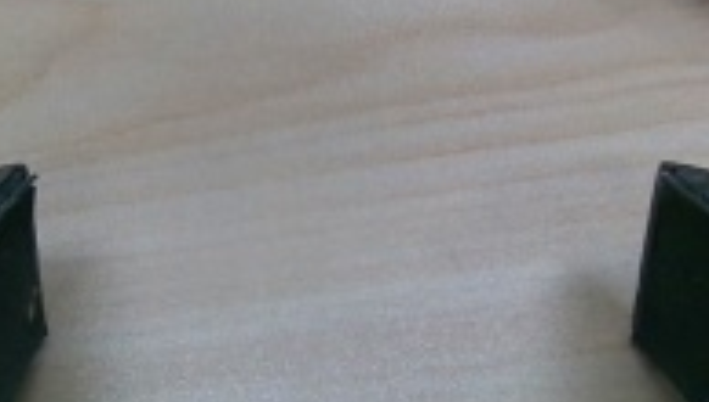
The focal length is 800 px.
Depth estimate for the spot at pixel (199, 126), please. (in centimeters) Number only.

11.6

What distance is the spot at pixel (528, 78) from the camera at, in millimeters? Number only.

126

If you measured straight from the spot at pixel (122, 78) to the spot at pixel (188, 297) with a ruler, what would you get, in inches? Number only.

1.5

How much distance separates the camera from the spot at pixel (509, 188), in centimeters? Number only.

11.7

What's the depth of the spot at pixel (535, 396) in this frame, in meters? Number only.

0.105

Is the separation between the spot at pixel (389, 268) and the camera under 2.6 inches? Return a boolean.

False

